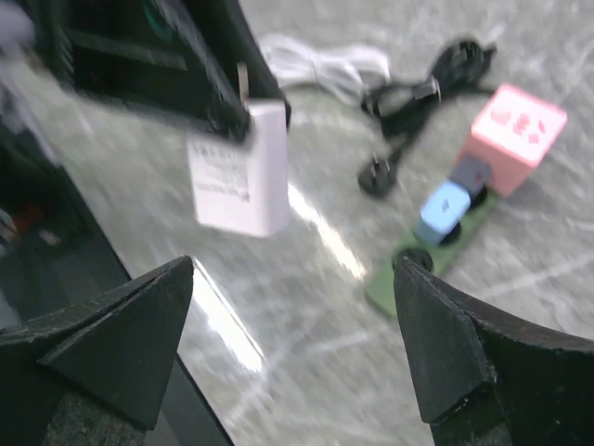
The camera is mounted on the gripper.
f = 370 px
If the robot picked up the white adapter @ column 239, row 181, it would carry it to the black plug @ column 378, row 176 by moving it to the right in the frame.
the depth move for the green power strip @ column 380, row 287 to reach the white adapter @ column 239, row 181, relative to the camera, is closer
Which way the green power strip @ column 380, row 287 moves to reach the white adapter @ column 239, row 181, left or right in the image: left.
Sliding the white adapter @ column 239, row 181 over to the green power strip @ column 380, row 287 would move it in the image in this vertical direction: down.
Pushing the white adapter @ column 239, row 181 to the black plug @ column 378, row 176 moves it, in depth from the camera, farther
